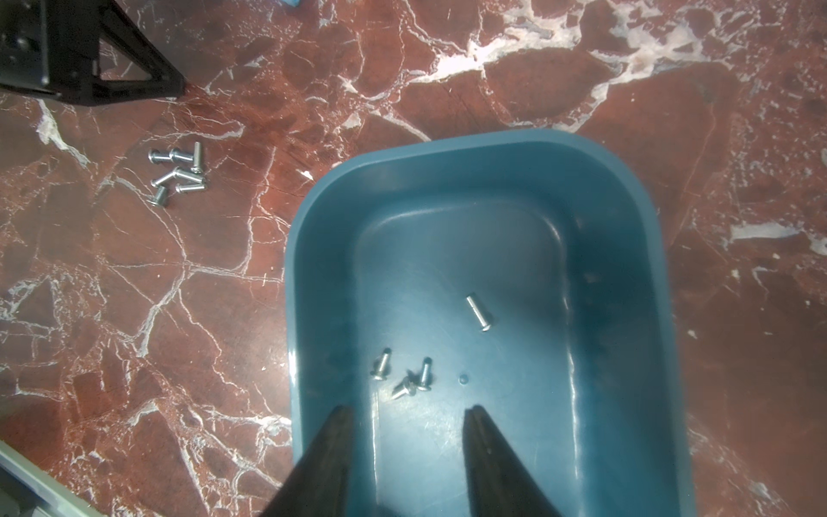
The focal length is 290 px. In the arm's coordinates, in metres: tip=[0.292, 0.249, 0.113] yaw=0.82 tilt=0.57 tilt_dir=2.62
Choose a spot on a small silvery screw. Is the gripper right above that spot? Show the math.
Small silvery screw: at (472, 302)
Where the gripper would land: (429, 351)
Gap right in the picture ≈ 0.027 m
Gap up in the picture ≈ 0.031 m
Picture right, in the arm's axes = (cos(yaw), sin(yaw)) = (cos(0.82), sin(0.82)) = (0.682, 0.731)
Picture up, in the arm's axes = (-sin(yaw), cos(yaw)) = (-0.731, 0.682)
Move = gap right * picture right + gap up * picture up = 0.027 * (0.682, 0.731) + 0.031 * (-0.731, 0.682) = (-0.004, 0.041) m
Target = tip + move = (0.292, 0.249) + (-0.004, 0.041) = (0.288, 0.290) m
Length of the move = sqrt((-0.004)^2 + 0.041^2) = 0.041 m
Lined up (within 0.02 m)? 0.041 >= 0.02, so no
